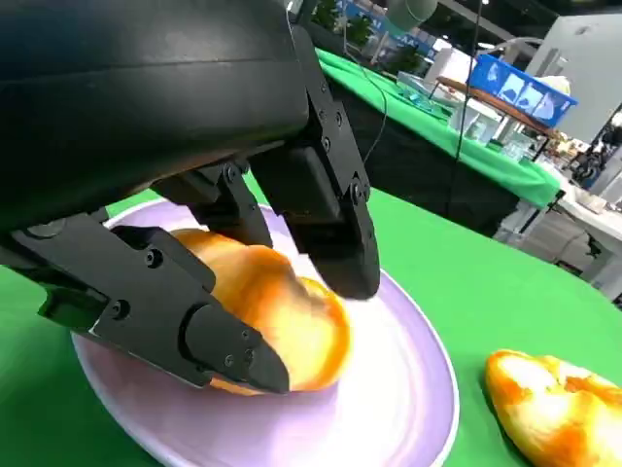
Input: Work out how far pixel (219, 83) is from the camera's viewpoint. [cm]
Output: 7 cm
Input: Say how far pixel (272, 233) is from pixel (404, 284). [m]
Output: 0.12 m
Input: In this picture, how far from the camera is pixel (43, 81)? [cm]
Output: 5 cm
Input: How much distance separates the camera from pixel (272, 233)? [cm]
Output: 28 cm
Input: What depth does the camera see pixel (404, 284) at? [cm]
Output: 32 cm
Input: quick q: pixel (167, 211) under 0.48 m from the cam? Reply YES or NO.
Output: YES
